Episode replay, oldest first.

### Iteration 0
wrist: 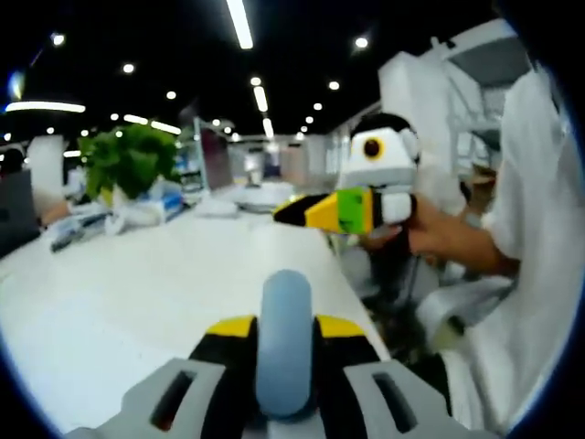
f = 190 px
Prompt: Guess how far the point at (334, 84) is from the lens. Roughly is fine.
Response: It's about 119in away.

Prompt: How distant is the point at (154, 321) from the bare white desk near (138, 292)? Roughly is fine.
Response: The distance is about 2in.

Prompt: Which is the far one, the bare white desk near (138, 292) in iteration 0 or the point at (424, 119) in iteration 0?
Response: My answer is the point at (424, 119) in iteration 0.

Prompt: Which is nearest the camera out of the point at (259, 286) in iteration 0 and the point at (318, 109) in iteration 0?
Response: That would be the point at (259, 286) in iteration 0.


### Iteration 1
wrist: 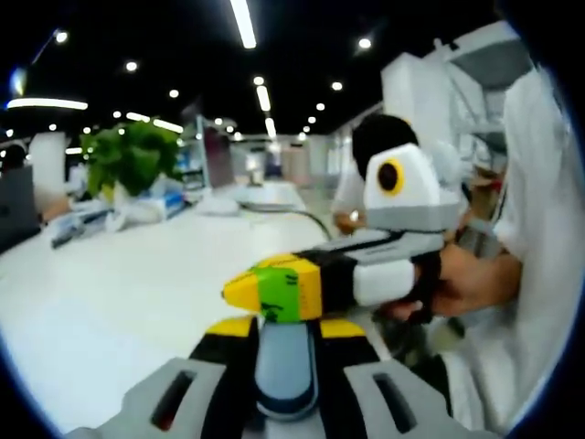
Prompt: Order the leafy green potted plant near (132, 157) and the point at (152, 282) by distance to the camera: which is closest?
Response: the point at (152, 282)

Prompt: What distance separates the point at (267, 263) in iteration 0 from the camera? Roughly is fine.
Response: Roughly 9in from the viewpoint.

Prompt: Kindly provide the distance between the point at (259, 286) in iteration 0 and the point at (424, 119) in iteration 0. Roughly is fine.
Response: About 93in apart.

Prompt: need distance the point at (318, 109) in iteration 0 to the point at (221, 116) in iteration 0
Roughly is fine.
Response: 108in

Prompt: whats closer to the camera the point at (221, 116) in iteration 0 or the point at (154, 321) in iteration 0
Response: The point at (154, 321) in iteration 0 is the nearer one.

